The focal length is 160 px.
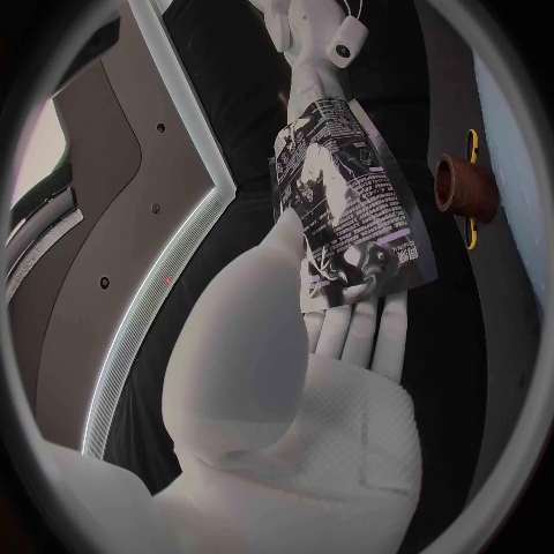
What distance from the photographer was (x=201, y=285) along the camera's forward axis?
3.372 feet

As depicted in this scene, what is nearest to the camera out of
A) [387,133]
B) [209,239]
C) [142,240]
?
[387,133]

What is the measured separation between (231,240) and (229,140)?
82.7 cm

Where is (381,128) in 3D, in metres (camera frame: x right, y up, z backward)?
(0.630, 0.725, -0.651)

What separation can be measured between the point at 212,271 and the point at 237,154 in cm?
96.1

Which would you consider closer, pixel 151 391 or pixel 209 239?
pixel 151 391

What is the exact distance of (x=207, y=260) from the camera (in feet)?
3.801

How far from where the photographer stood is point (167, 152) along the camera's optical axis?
929mm

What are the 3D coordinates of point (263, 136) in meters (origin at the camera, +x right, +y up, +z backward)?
(-0.109, 0.915, -1.060)

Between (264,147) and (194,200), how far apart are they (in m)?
0.727

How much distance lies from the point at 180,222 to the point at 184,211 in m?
0.081

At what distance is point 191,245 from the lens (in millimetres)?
1262

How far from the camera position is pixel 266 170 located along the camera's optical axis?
1274mm

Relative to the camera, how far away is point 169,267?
3.685 feet

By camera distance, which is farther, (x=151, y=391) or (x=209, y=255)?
(x=209, y=255)

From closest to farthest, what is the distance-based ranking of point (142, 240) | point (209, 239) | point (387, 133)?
1. point (387, 133)
2. point (142, 240)
3. point (209, 239)

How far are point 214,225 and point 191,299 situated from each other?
671 millimetres

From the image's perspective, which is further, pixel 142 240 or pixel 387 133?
pixel 142 240

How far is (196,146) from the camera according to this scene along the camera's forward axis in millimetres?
1116

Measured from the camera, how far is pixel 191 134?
3.411 feet

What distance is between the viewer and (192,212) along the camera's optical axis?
4.086 feet

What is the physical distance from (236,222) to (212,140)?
757 mm

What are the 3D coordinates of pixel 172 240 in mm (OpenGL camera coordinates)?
(-895, 258, -1144)
